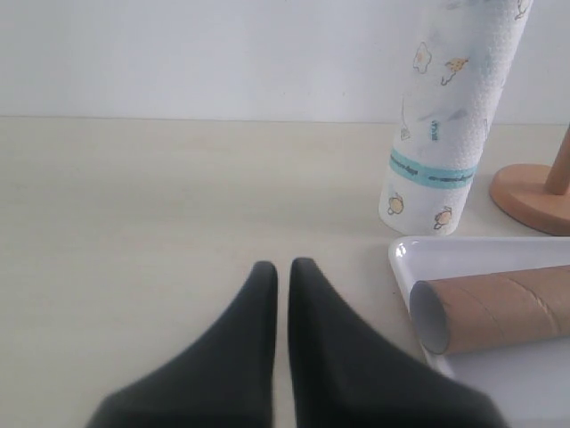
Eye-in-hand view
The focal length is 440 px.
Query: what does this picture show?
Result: A gripper's view of a light table with a standing paper towel roll, a cardboard tube in a white tray, and a round brown base with a post at the right edge.
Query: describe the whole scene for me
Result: A pale tabletop sits against a white wall, with dark gripper fingers reaching in from the bottom. On the right there's a patterned paper towel roll standing upright, and a white tray holding an empty brown cardboard tube. Behind the tray is part of a round brown base with a post on it.
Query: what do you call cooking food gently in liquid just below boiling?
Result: Simmering
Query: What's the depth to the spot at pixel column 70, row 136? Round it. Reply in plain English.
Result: It's roughly 60 cm from the lens.
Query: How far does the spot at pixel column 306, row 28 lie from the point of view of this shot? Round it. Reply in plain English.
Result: Roughly 60 cm.
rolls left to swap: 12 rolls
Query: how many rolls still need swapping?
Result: 12 rolls are left to swap.
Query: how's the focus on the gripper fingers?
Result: They look dark and blurry.
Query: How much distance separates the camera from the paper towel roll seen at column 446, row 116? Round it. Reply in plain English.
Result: I'd say 37 cm.
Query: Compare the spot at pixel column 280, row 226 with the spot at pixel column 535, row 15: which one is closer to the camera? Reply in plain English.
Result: The spot at pixel column 280, row 226 is nearer the lens.
